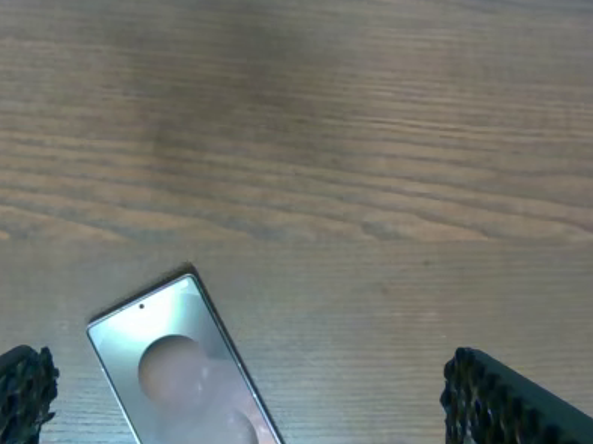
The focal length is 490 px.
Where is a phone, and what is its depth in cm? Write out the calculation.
Pixel: (191, 405)
Opposite edges: (130, 425), (244, 368)
Span in pixels = sqrt((244 - 130)^2 + (425 - 368)^2) = 127 px
Real span ≈ 8.0 cm
Depth = focal length * real span / span in pixels = 490 * 8.0 / 127 = 30.9 cm
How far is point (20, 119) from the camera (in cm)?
33.2
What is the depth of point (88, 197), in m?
0.33
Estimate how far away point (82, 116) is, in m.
0.34
